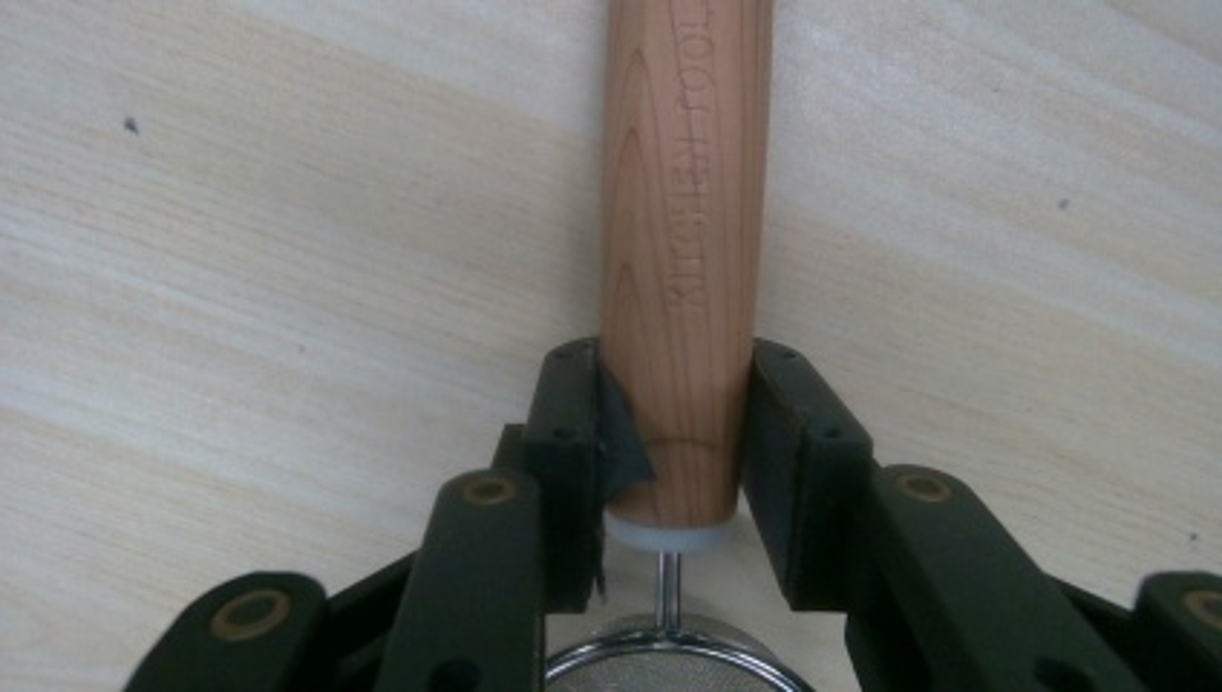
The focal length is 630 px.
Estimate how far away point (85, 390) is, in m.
0.129
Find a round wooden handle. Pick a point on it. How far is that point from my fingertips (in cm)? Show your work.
Where the fingertips would meet: at (659, 393), depth ≈ 11.2 cm
Round wooden handle: at (684, 145), depth ≈ 8.3 cm
Forward = object depth − fingertip depth = 8.3 − 11.2 = -2.9 cm
Right of the fingertips ≈ 0.1 cm
Down from the fingertips ≈ -3.5 cm
Total distance = √(forward² + right² + down²) = √((-2.9)² + 0.1² + (-3.5)²) = 4.5 cm
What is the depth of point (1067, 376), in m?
0.129
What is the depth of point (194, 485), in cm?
13.6
